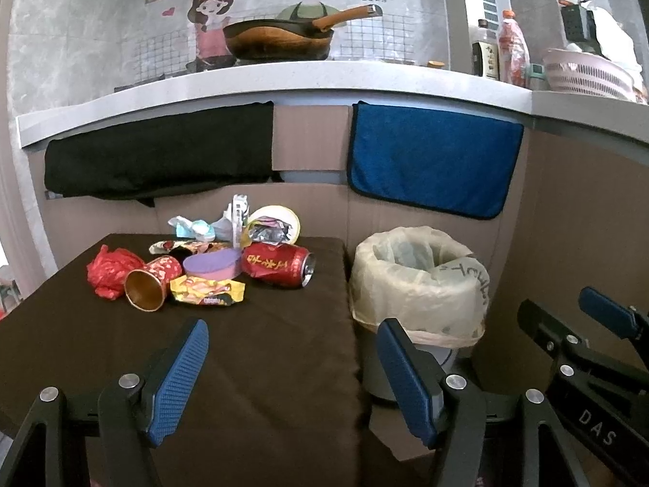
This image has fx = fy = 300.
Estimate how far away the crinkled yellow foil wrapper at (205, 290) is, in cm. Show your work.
Actual size ≈ 10.8 cm
Edges: (169, 287), (243, 295)
Size in pixels = √((243 − 169)² + (295 − 287)²) = 74 px
Depth = focal length × actual size / size in pixels = 300 × 10.8 / 74 = 43.8 cm
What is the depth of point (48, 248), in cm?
75.8
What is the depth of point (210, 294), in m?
0.404
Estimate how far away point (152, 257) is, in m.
0.560
